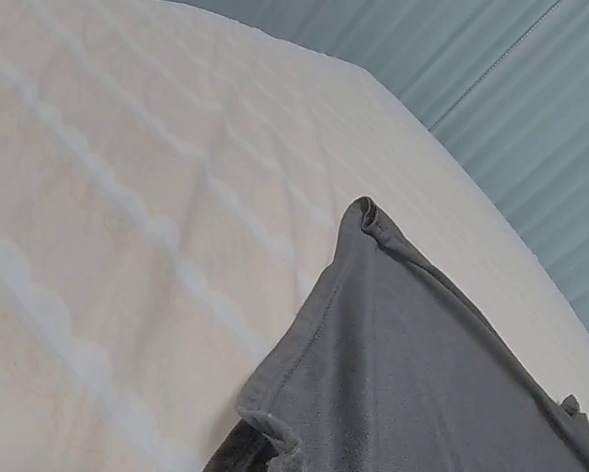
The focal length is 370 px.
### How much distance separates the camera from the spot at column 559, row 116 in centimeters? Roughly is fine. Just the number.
130

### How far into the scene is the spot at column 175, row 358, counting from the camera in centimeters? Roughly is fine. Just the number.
15

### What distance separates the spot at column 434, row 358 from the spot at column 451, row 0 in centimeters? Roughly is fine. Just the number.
159

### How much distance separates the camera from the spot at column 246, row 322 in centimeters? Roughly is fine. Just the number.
19

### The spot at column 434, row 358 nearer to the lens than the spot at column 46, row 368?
no

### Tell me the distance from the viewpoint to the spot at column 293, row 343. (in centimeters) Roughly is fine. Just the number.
20

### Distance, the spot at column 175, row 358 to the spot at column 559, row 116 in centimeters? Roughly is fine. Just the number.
168

